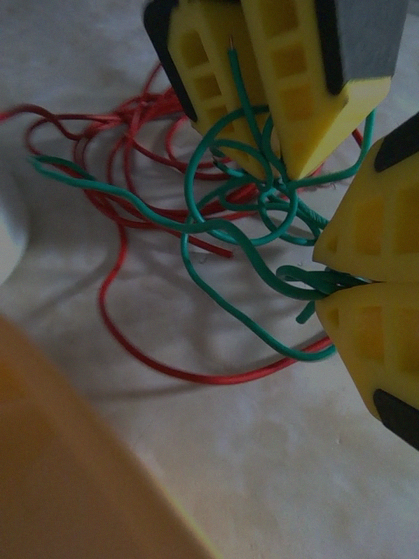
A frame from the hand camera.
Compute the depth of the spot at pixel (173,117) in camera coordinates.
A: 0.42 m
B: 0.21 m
B
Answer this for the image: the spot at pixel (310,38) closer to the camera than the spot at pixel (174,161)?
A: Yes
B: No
A
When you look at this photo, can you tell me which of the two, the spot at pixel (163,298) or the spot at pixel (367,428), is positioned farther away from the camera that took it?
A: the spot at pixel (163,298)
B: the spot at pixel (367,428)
A
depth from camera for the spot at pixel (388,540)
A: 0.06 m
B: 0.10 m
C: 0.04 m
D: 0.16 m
B
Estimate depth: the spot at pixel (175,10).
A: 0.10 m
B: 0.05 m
A
